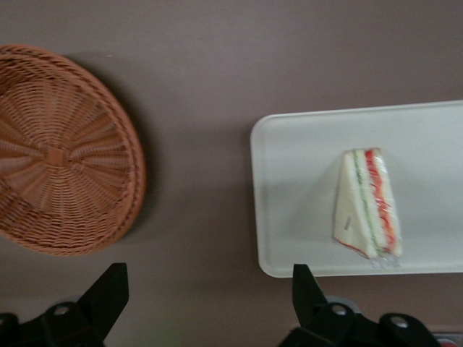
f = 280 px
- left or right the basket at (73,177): left
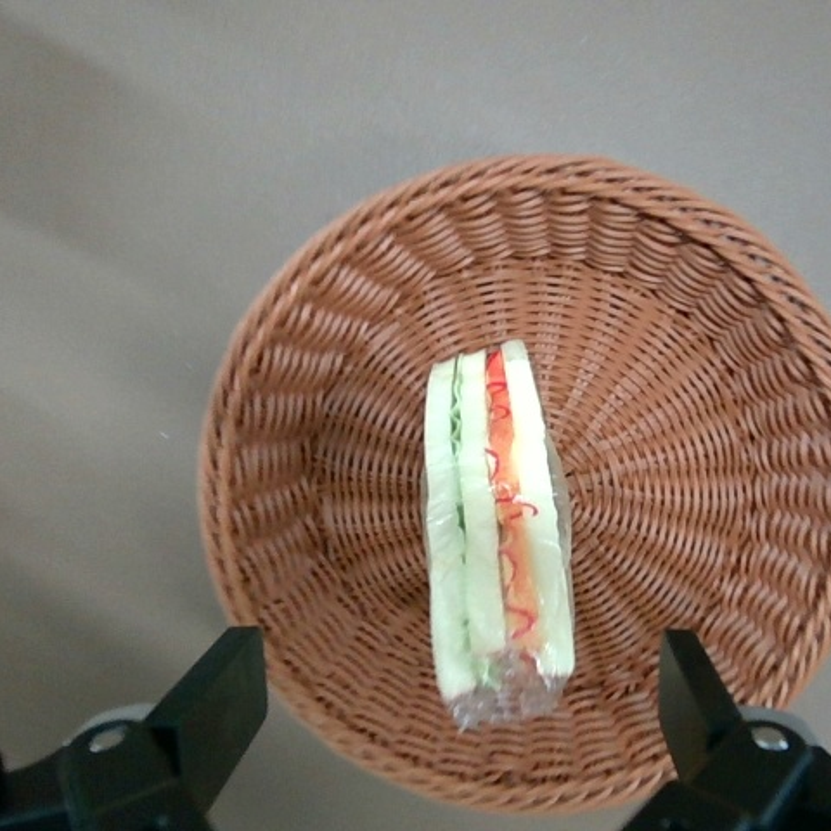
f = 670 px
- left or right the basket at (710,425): right
